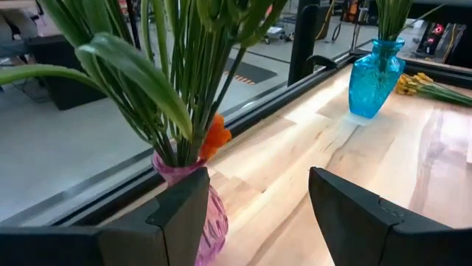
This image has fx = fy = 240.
Along the image's vertical axis, the red-orange flower is displaced from the blue vase in this direction: down.
Pushing the red-orange flower to the blue vase moves it, in depth from the camera, farther
In the image, the red-orange flower is, relative to the blue vase, on the left.
